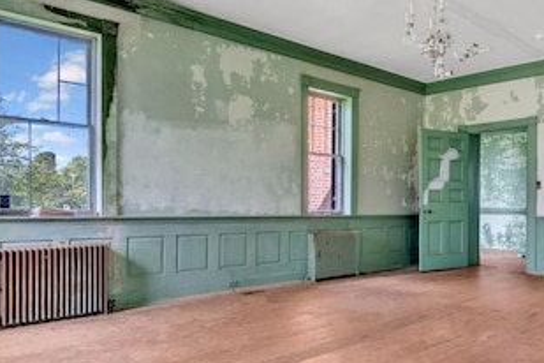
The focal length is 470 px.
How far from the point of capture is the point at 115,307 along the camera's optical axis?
4.70 metres

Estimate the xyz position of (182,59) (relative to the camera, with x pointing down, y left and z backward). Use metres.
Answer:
(-1.28, 0.88, -5.25)

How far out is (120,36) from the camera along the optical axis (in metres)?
4.91

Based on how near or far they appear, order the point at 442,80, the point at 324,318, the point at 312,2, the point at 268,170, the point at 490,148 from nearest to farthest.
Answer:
the point at 324,318 → the point at 312,2 → the point at 268,170 → the point at 442,80 → the point at 490,148

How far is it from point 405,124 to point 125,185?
176 inches

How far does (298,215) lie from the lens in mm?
6053

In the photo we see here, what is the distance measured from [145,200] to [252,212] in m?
1.26

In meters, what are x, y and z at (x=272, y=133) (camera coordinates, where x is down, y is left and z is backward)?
(-0.58, -0.06, -5.86)

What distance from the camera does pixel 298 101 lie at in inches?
241

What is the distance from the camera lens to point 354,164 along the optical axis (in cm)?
665

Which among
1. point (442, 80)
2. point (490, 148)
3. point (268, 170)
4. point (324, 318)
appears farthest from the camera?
point (490, 148)

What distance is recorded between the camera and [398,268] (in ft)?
23.1

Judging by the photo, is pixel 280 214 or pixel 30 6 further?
pixel 280 214

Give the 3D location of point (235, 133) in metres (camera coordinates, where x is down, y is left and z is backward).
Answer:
(-0.54, 0.36, -5.58)

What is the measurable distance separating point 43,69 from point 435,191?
5038 mm

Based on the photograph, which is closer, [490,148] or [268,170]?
[268,170]

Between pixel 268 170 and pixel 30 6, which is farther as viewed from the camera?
pixel 268 170

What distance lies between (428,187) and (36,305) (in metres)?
4.98

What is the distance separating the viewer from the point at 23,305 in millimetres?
4185

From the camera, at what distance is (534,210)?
20.2 feet

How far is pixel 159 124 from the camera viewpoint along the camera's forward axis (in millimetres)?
5073

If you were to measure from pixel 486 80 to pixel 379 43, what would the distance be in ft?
7.04

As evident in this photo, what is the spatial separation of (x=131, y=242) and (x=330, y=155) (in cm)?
297
